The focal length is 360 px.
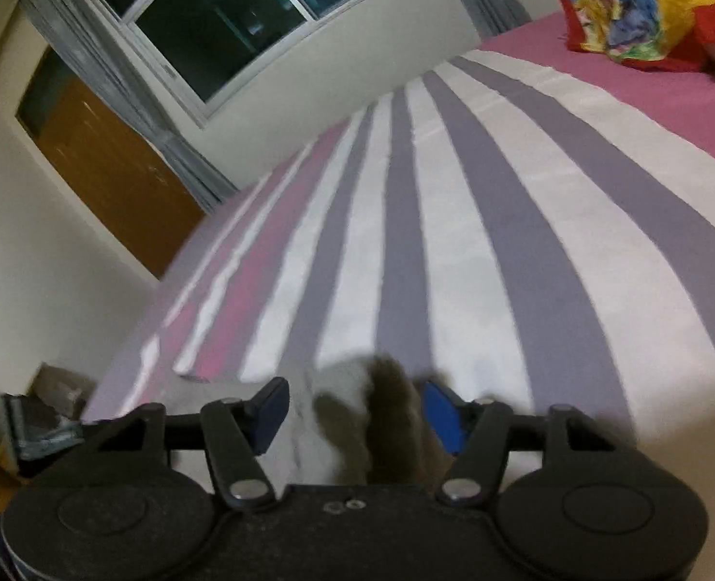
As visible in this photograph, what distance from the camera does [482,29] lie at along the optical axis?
1257mm

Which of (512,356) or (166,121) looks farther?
(166,121)

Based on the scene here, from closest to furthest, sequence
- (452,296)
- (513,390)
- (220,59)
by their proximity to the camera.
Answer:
(513,390)
(452,296)
(220,59)

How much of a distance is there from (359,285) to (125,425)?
0.26 meters

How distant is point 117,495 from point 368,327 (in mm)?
229

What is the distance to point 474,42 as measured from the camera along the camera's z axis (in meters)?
1.33

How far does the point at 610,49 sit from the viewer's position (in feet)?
1.16

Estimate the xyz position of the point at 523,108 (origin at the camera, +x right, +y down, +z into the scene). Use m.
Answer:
(0.217, -0.241, 0.383)

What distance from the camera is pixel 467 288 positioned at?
9.33 inches

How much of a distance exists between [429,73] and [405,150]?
24.01 inches

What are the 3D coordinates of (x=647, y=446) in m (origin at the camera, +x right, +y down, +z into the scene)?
(0.123, 0.065, 0.102)

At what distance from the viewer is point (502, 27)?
1.20 metres

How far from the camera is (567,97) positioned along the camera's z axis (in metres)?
0.34

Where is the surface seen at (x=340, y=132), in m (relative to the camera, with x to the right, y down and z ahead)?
(-0.048, -0.446, 0.931)

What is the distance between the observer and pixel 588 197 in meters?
0.22

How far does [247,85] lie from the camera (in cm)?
151.2

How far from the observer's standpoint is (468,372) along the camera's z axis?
19.0 cm

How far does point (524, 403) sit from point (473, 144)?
33.4 cm

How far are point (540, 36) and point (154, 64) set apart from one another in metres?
1.86

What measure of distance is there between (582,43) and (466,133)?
0.37m

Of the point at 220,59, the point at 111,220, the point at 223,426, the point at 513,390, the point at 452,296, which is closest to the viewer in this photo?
the point at 223,426

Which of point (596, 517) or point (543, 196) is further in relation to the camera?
point (543, 196)

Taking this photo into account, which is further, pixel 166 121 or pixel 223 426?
pixel 166 121
